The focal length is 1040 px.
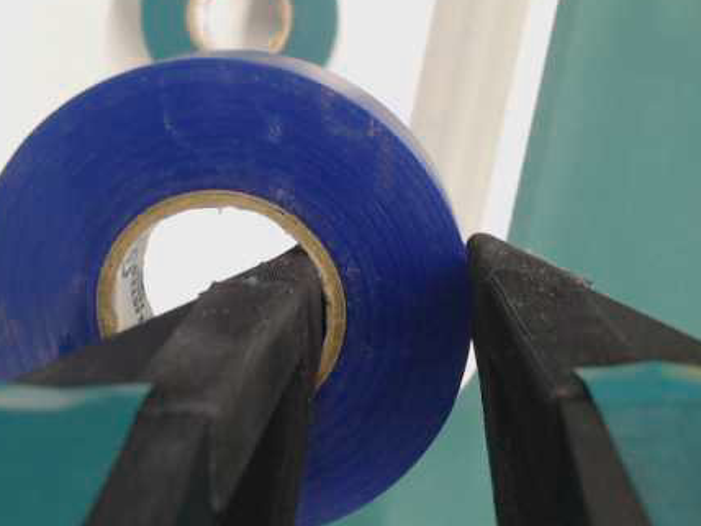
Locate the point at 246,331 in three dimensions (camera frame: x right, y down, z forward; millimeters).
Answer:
(-11, 7, 114)

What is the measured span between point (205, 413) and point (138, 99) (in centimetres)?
6.8

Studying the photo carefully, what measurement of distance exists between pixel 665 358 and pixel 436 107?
0.296 m

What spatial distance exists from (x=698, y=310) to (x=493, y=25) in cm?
13.5

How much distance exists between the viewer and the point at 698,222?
1.292 feet

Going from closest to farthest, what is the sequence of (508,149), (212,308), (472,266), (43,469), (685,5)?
(43,469)
(212,308)
(472,266)
(508,149)
(685,5)

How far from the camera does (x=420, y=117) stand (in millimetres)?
394

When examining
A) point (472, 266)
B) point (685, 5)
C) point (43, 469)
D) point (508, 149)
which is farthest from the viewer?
point (685, 5)

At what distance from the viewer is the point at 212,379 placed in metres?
0.099

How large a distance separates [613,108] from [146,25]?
175 millimetres

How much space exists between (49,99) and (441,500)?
217mm

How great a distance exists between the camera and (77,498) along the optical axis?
0.078 m

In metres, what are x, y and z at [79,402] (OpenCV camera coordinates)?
(-0.024, 0.012, 0.092)

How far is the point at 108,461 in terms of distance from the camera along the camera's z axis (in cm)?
8.3

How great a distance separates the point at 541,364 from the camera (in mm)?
100

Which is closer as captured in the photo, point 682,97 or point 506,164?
point 506,164

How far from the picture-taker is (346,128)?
14.6 centimetres

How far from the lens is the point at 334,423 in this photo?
0.161 m

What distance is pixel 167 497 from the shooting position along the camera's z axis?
77mm

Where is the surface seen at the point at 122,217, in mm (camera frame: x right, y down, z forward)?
(-33, -7, 151)

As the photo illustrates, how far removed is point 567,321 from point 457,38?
28.9 centimetres

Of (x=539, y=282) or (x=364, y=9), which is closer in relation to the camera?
(x=539, y=282)

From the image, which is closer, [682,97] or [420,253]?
[420,253]
